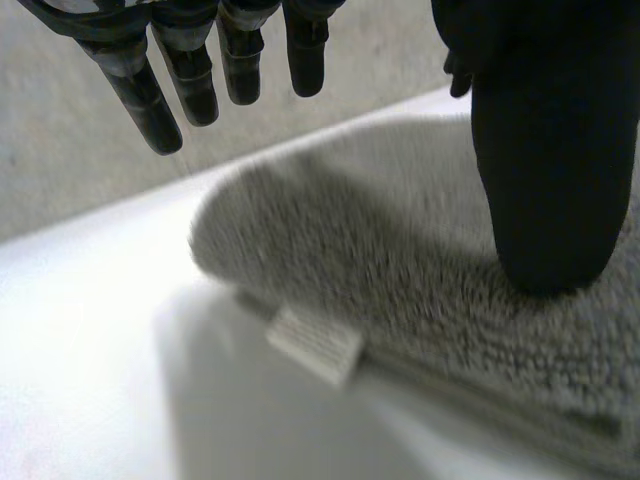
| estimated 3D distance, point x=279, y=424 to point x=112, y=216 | 42 cm |
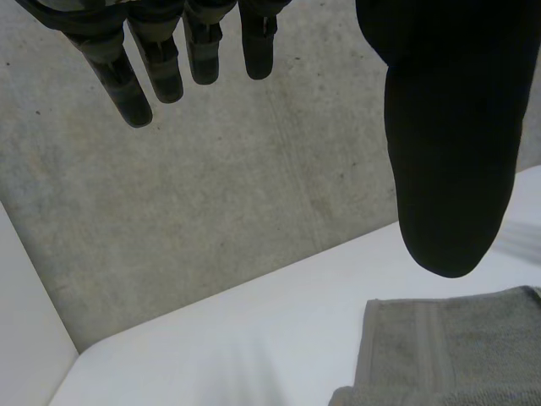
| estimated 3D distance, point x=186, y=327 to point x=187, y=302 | 10 cm |
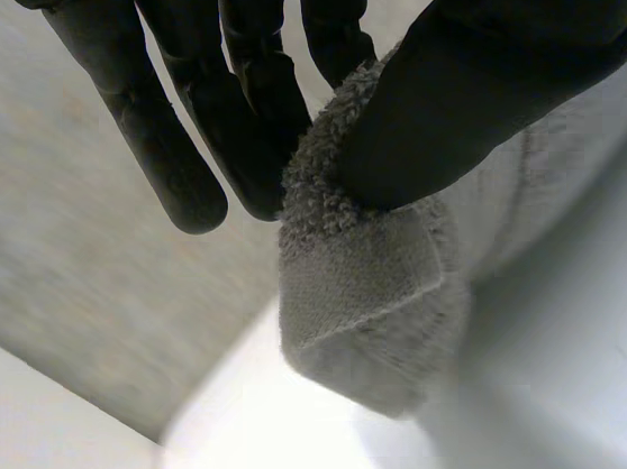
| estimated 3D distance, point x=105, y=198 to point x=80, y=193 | 3 cm |
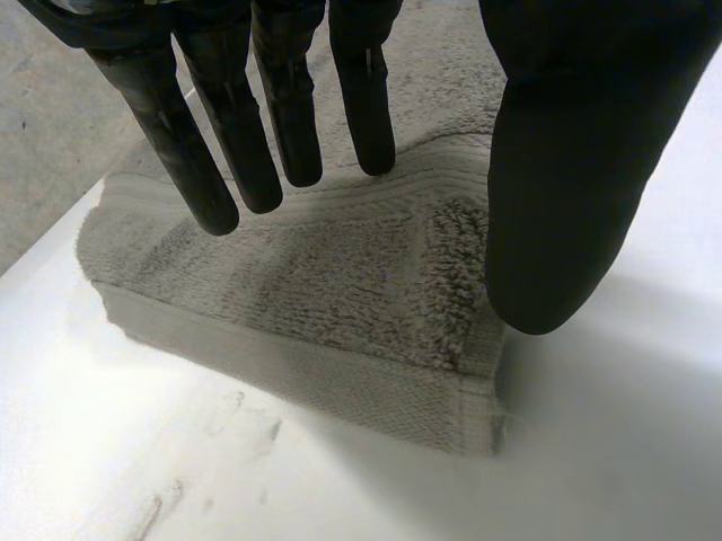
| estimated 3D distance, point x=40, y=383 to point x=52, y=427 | 5 cm |
